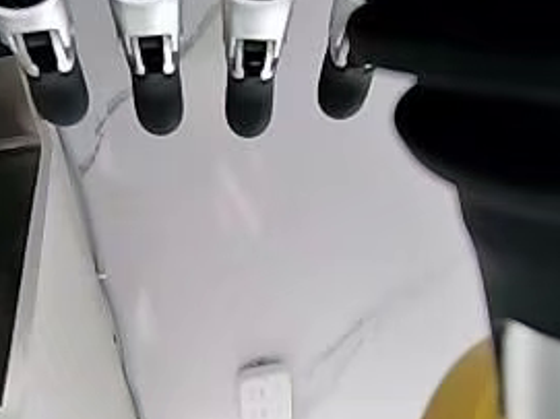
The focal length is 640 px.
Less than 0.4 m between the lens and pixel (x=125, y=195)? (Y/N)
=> N
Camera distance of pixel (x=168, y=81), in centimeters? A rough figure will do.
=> 17 cm
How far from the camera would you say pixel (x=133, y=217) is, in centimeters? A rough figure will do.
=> 74 cm
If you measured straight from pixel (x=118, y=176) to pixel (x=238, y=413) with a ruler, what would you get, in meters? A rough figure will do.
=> 0.42 m
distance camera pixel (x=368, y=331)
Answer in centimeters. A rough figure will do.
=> 93 cm
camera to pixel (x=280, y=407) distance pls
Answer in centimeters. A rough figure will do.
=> 92 cm
